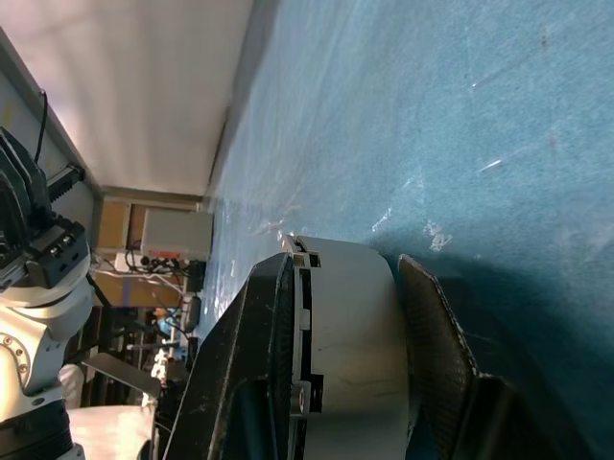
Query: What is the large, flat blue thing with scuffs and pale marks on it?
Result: It is a worn blue work surface, like a tabletop.
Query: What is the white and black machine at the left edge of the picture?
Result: a robot arm
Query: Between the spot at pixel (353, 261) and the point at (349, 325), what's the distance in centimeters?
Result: about 2.1cm
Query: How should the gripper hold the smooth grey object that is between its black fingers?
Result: Close the fingers on its two opposite sides with a firm but gentle grip, and keep it level while lifting.
